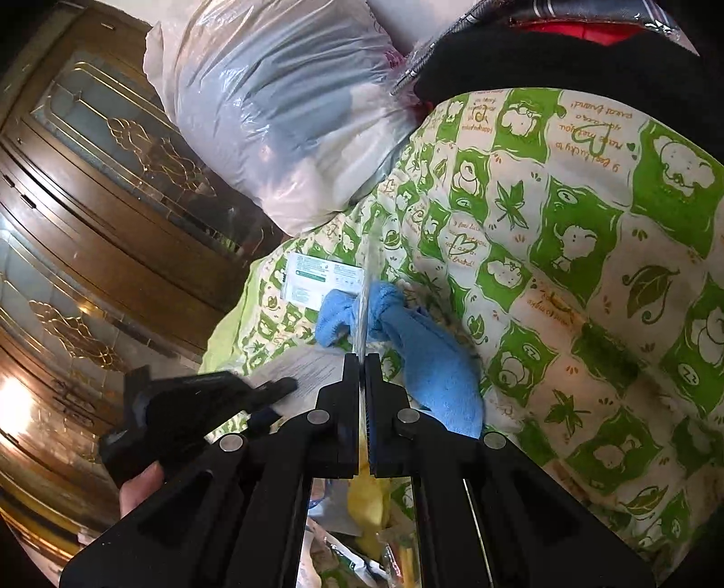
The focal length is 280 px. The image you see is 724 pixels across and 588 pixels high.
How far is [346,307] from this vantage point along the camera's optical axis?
297 mm

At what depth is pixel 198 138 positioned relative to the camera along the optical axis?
305mm

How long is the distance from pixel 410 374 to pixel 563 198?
0.159 metres

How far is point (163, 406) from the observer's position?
111 millimetres

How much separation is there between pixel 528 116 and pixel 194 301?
3.459 feet

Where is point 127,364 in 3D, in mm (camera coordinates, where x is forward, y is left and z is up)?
(830, 958, -284)

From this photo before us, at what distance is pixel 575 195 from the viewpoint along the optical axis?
0.082 metres

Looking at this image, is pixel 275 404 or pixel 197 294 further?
pixel 197 294

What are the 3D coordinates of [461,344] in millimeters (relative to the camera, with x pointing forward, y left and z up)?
(196, -76, -36)

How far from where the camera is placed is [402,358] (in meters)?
0.236

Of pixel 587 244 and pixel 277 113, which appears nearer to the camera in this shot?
pixel 587 244

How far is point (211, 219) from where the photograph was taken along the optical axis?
82.9 centimetres

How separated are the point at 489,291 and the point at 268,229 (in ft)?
3.007

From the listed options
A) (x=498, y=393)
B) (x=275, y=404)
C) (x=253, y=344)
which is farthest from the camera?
(x=253, y=344)

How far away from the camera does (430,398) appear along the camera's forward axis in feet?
0.605

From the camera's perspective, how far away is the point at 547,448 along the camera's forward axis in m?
0.106

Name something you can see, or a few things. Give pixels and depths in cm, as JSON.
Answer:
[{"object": "green quilt", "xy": [565, 254], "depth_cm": 9.4}]

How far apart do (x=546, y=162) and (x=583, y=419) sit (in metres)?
0.120
